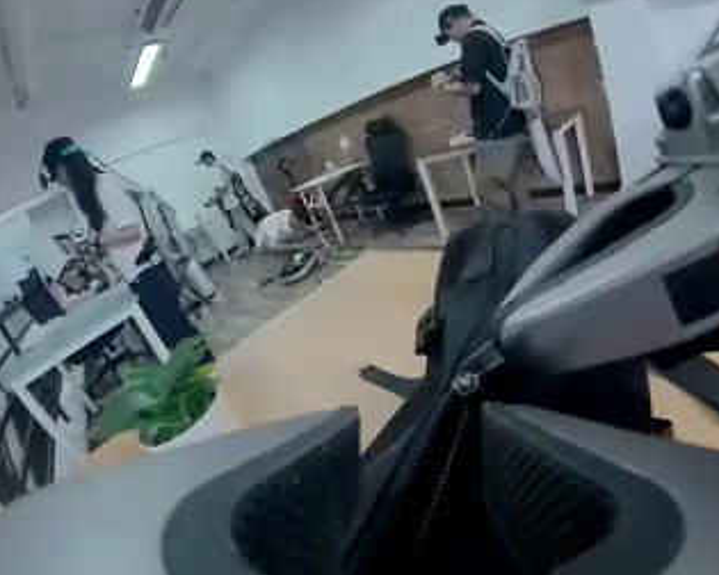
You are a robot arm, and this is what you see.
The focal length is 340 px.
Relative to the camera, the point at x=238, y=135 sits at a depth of 510 cm.
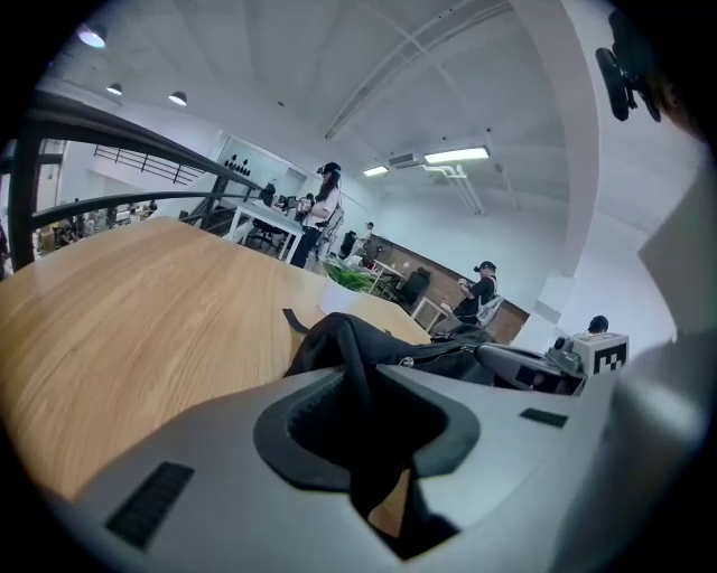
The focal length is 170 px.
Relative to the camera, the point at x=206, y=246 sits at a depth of 40 cm.
